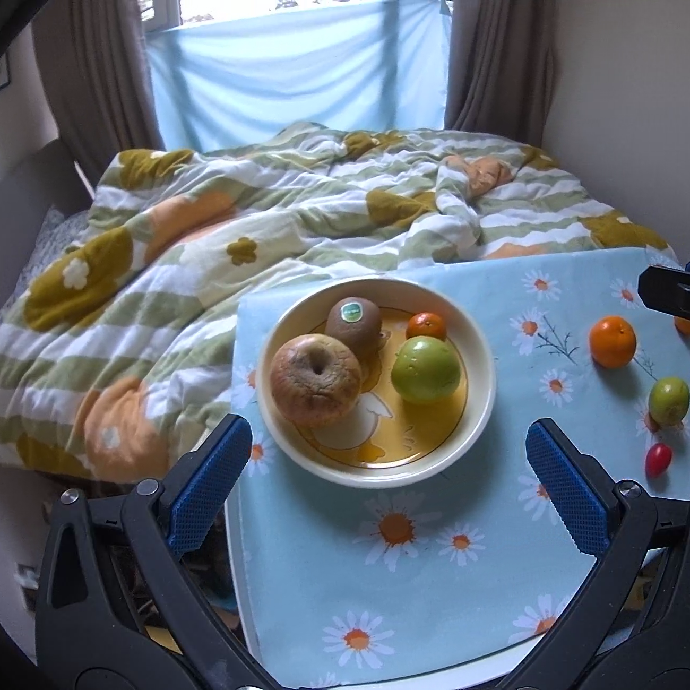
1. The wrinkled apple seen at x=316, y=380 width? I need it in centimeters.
6.7 centimeters
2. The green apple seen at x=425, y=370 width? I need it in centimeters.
5.6 centimeters
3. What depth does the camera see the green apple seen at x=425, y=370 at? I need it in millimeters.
238 millimeters
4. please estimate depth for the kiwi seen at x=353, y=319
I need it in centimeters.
28.0 centimeters
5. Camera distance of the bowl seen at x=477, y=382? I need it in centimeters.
27.0 centimeters
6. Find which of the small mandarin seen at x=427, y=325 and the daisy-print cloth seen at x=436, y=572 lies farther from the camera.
the small mandarin
